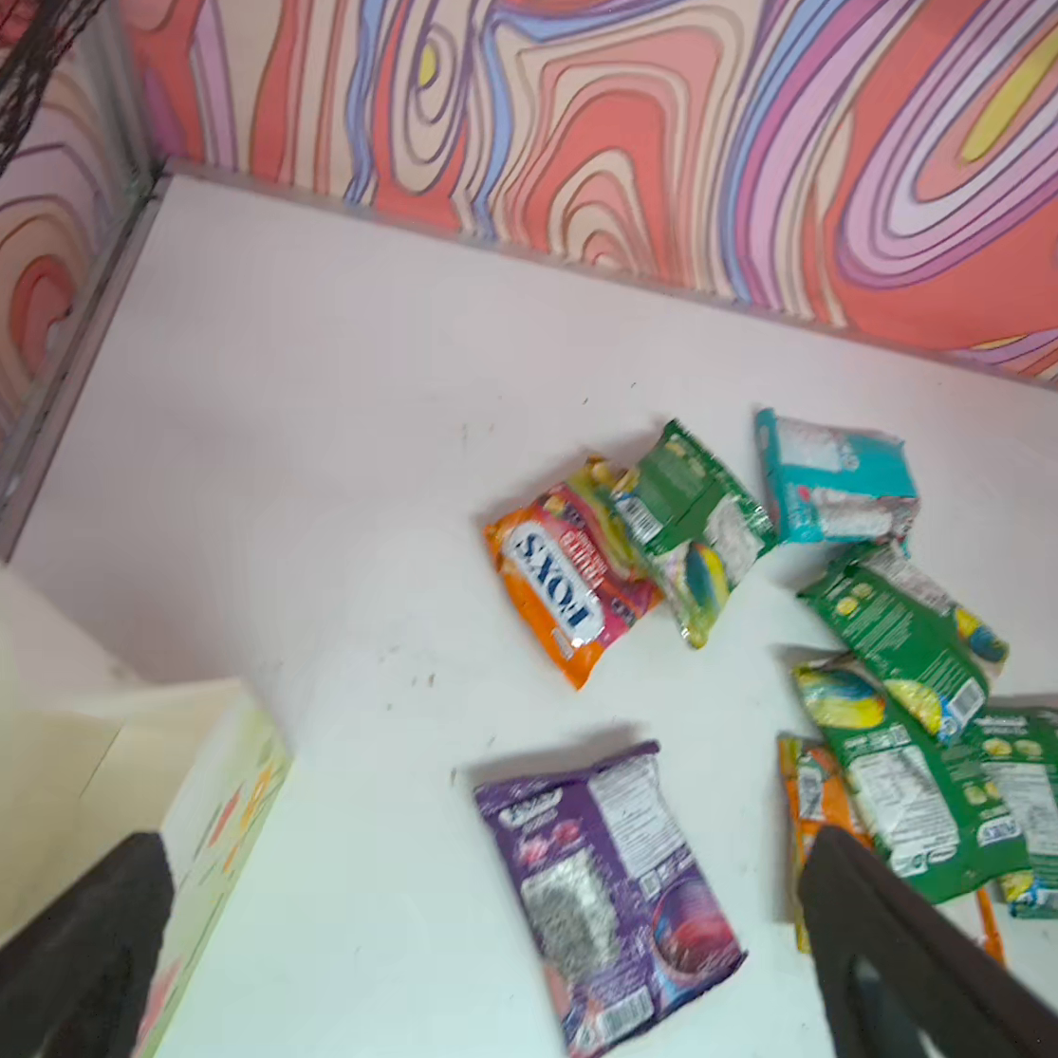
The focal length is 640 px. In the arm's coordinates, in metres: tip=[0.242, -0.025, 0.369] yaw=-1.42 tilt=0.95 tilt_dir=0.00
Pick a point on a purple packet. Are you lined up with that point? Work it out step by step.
Purple packet: pixel (635, 941)
Going straight down, the gripper lands at: (352, 866)
Offset right in the image: about 0.176 m
Offset up in the image: about -0.042 m
Image right, in the arm's axes = (cos(yaw), sin(yaw)) = (cos(-1.42), sin(-1.42)) = (0.150, -0.989)
Image up, in the arm's axes = (-sin(yaw), cos(yaw)) = (0.989, 0.150)
Move = offset right * image right + offset up * image up = 0.176 * (0.150, -0.989) + (-0.042) * (0.989, 0.150) = (-0.015, -0.180) m
Target = tip + move = (0.242, -0.025) + (-0.015, -0.180) = (0.227, -0.205) m
Distance to move = sqrt((-0.015)^2 + (-0.180)^2) = 0.181 m
Lined up (within 0.02 m)? 0.181 >= 0.02, so no
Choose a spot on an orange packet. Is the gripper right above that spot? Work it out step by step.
Orange packet: pixel (559, 547)
Going straight down, the gripper lands at: (352, 866)
Offset right in the image: about 0.140 m
Offset up in the image: about 0.201 m
Image right, in the arm's axes = (cos(yaw), sin(yaw)) = (cos(-1.42), sin(-1.42)) = (0.150, -0.989)
Image up, in the arm's axes = (-sin(yaw), cos(yaw)) = (0.989, 0.150)
Move = offset right * image right + offset up * image up = 0.140 * (0.150, -0.989) + 0.201 * (0.989, 0.150) = (0.220, -0.108) m
Target = tip + move = (0.242, -0.025) + (0.220, -0.108) = (0.462, -0.133) m
Distance to move = sqrt(0.220^2 + (-0.108)^2) = 0.245 m
Lined up (within 0.02 m)? 0.245 >= 0.02, so no
